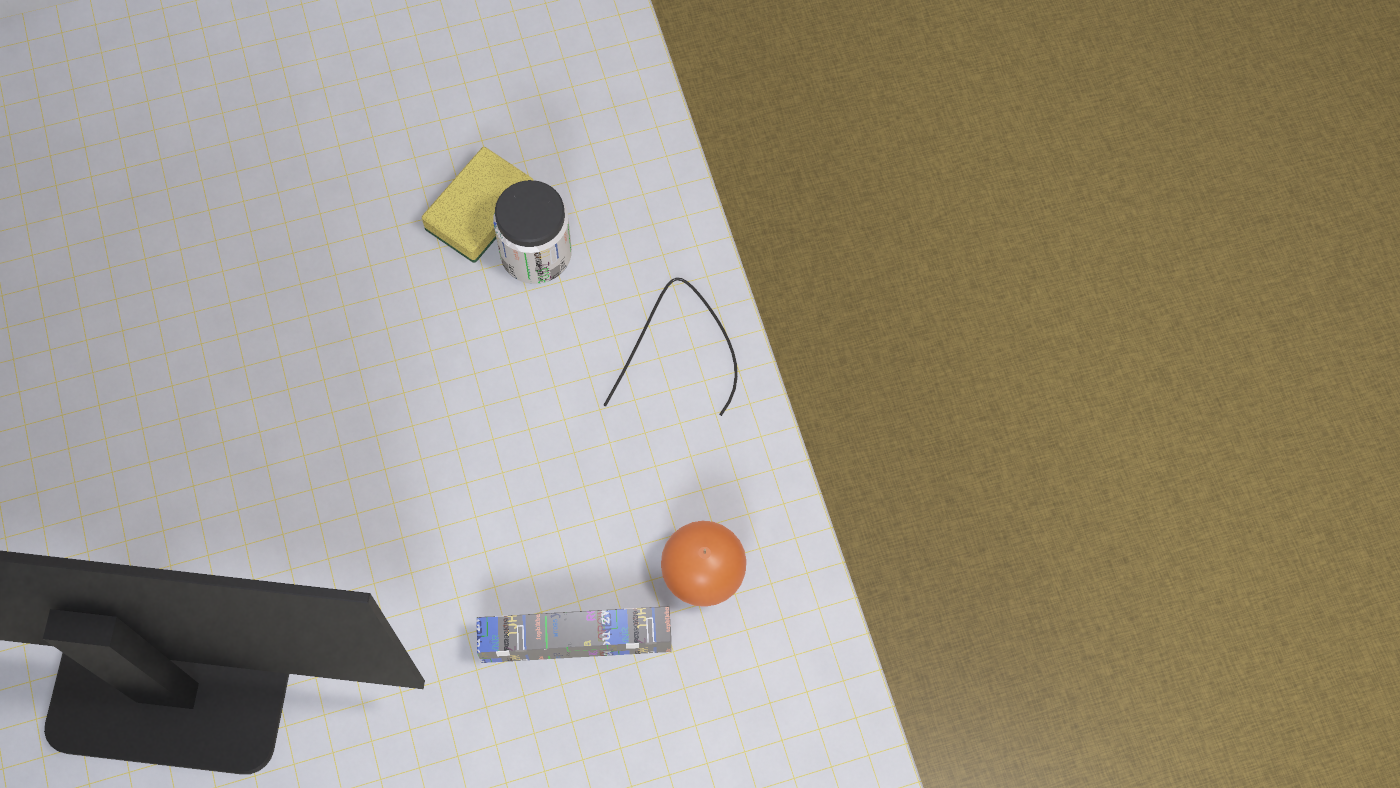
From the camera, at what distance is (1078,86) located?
2.800m

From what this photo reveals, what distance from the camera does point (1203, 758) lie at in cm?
241.5

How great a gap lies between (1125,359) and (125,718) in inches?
62.58

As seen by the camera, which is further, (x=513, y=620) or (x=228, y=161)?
(x=228, y=161)

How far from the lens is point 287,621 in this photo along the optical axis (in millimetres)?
1360

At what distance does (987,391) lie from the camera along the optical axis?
8.550ft

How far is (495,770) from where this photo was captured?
1648 millimetres

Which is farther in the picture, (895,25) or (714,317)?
(895,25)

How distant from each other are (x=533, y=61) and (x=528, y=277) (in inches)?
10.86

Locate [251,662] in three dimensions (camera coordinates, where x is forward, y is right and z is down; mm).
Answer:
(1539, -400, 239)

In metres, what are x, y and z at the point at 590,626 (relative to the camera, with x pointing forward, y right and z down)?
(1.655, -0.105, 0.223)

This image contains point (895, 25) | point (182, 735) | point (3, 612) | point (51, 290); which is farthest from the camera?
point (895, 25)

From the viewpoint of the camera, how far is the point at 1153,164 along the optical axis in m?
2.752

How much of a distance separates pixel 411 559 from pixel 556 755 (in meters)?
0.245

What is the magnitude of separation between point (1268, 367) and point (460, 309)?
1383 millimetres

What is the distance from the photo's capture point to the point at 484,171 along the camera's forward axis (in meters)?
1.845

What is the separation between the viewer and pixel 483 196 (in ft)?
6.019
